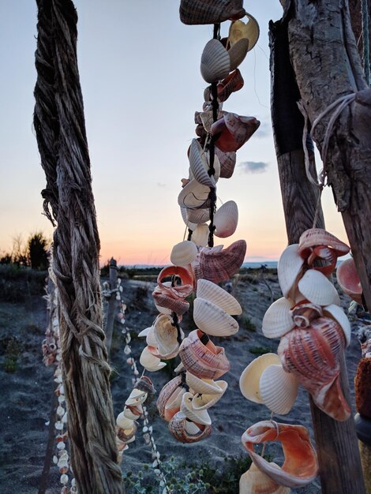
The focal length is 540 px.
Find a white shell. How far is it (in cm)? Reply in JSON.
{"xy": [289, 269], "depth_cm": 40.8}
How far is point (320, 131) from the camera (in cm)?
41.0
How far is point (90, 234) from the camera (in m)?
0.487
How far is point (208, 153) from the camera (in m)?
0.489
